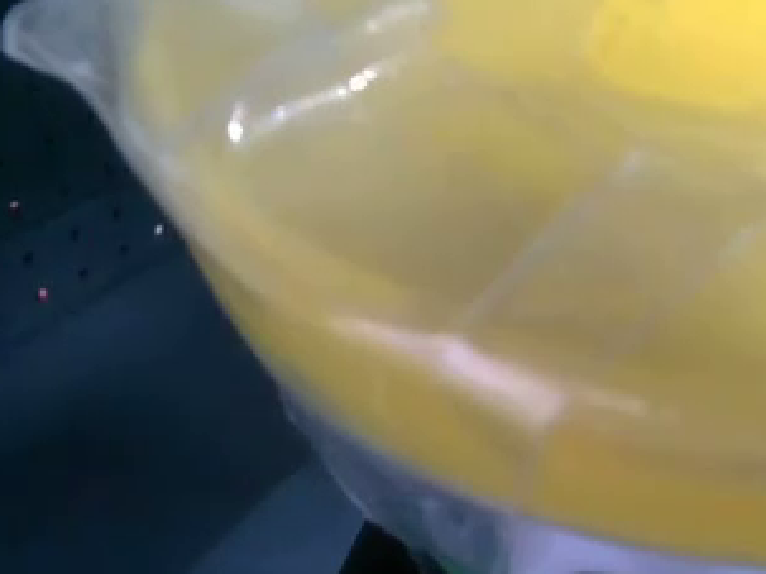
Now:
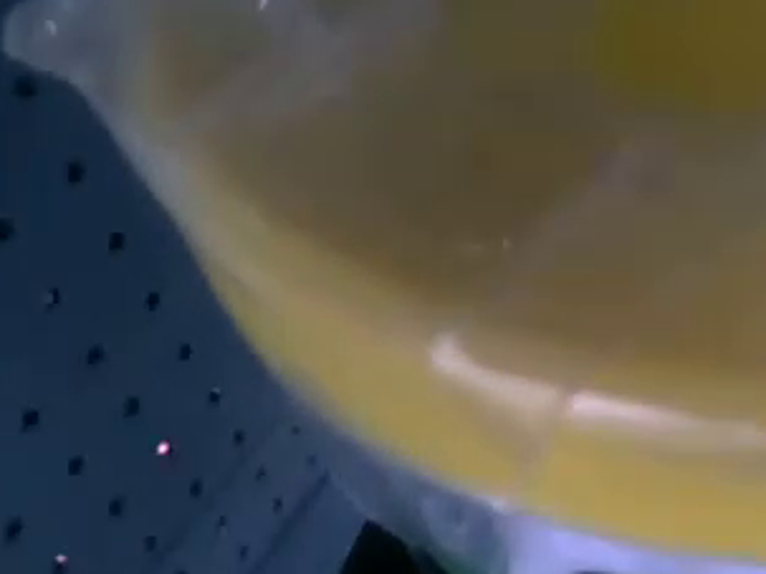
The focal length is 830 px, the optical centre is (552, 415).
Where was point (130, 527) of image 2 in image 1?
out of view
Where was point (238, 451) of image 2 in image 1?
[9, 222]
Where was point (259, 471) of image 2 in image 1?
[26, 251]
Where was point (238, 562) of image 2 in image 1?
out of view
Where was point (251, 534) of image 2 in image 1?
[5, 305]
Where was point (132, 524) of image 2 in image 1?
out of view
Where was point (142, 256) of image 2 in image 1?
out of view
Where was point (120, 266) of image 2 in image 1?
out of view
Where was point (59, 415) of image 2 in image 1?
out of view
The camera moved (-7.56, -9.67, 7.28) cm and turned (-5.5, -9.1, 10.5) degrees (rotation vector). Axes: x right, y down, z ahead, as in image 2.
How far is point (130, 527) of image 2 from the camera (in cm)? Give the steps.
In image 1: out of view, so can't triangulate
Depth by eye ≈ 28.1 cm
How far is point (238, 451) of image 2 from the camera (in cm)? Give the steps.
In image 1: (9, 222)
Lens distortion: small
With the camera's turn undone = (9, 222) rotated by (5.5, 9.1, -10.5) degrees = (141, 242)
Shift in y = 242 - 451 = -209 px
Pixels from centre = 242 - 415 = -173 px
Depth = (focal length × move down - pixels from centre × move ahead) / shift = (830 × (-9.67) - (-173) × 7.28) / (-209) = (-8026.1 - (-1259.44)) / (-209) = -6766.66 / (-209) = 32.4 cm
